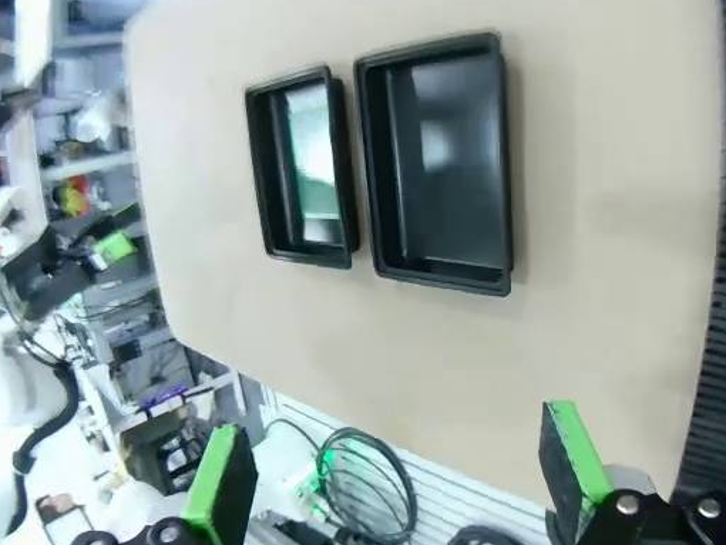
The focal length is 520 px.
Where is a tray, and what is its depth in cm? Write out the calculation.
Position in the image: (430, 100)
Edges: (427, 43), (448, 286)
Span in pixels = √((448 - 427)² + (286 - 43)²) = 244 px
Actual span ≈ 18.9 cm
Distance = focal length × actual span / span in pixels = 520 × 18.9 / 244 = 40.3 cm
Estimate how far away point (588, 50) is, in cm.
30.7
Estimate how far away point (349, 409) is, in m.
0.59
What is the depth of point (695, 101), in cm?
27.4
